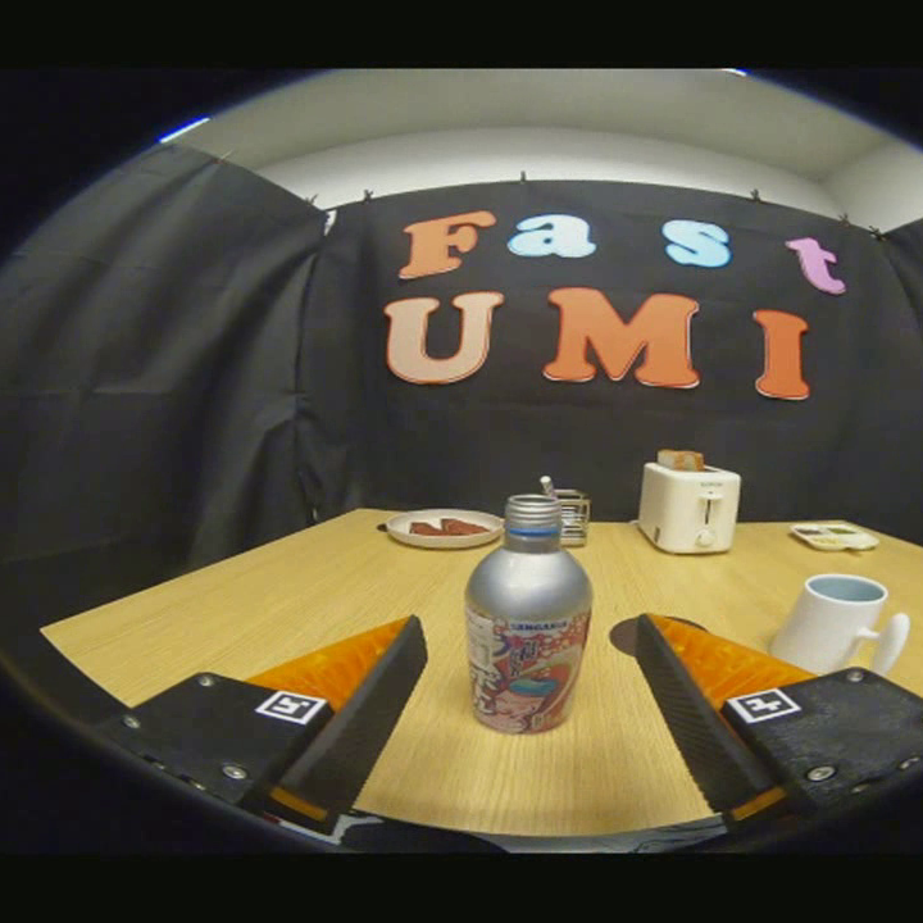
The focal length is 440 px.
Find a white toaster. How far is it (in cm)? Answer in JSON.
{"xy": [689, 507], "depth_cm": 54.2}
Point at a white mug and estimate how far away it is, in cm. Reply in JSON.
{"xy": [835, 622], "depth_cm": 21.0}
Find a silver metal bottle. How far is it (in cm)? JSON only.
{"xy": [528, 618], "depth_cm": 16.4}
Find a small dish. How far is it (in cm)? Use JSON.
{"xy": [835, 536], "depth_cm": 56.2}
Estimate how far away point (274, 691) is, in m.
0.08
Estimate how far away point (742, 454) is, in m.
0.84
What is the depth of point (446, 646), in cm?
29.5
